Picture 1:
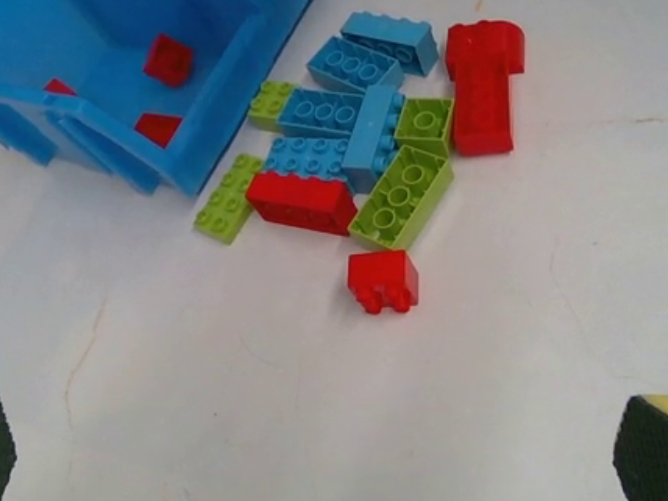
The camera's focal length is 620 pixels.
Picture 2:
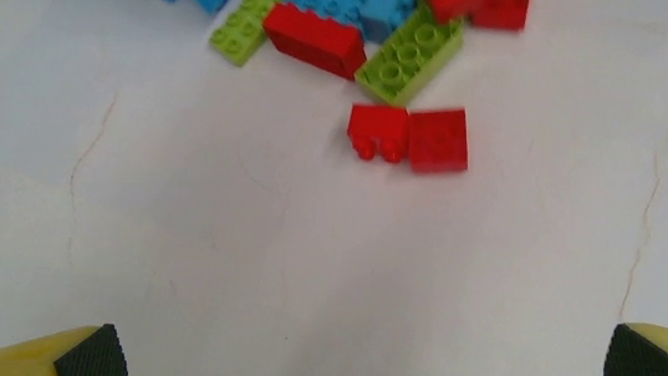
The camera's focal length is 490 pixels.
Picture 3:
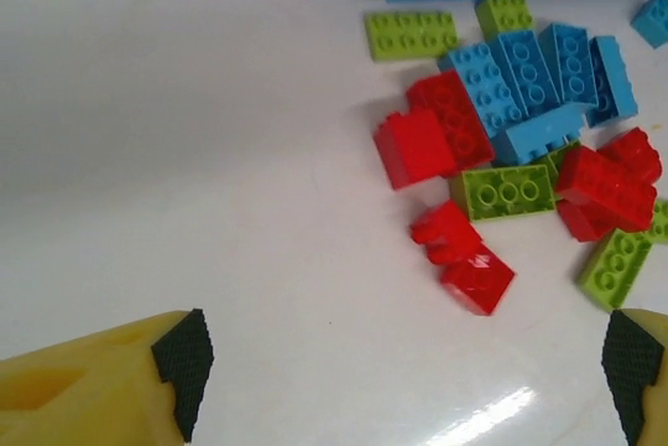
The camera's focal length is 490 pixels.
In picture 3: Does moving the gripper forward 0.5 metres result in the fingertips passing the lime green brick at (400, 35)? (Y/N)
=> Y
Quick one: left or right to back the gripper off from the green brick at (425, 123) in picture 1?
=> left
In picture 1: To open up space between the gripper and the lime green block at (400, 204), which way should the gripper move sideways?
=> left
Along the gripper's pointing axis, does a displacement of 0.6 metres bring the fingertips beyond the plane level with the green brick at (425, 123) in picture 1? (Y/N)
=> Y
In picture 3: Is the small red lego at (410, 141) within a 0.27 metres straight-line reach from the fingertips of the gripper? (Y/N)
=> Y
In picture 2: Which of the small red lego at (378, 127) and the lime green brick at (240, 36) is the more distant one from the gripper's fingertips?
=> the lime green brick
